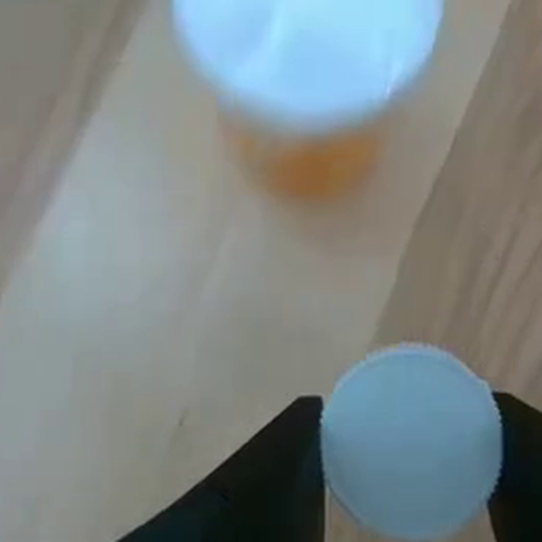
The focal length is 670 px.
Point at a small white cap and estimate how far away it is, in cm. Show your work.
Position in the image: (412, 425)
Edges: (411, 344), (411, 538)
Span in the image = 538 - 344 = 194 px
Actual span ~ 2.6 cm
Depth = focal length * actual span / span in the image = 670 * 2.6 / 194 = 9.0 cm
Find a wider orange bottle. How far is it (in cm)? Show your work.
Position in the image: (307, 5)
Edges: (193, 63), (425, 63)
Span in the image = 425 - 193 = 232 px
Actual span ~ 3.8 cm
Depth = focal length * actual span / span in the image = 670 * 3.8 / 232 = 11.0 cm
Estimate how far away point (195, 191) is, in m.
0.17
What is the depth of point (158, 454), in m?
0.17
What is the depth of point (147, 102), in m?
0.17
